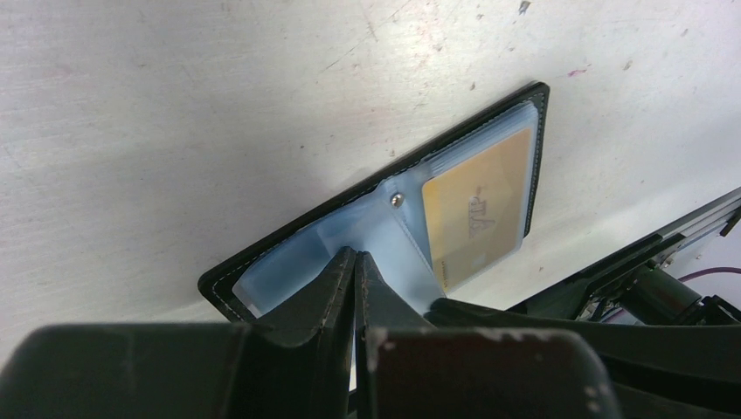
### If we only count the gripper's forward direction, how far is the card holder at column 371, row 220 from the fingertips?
Close to 1.2 cm.

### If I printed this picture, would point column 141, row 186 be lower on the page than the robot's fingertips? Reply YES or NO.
NO.

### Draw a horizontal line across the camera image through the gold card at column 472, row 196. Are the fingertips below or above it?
The fingertips appear below the gold card at column 472, row 196 in the camera image.

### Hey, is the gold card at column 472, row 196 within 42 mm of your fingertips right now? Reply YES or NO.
NO

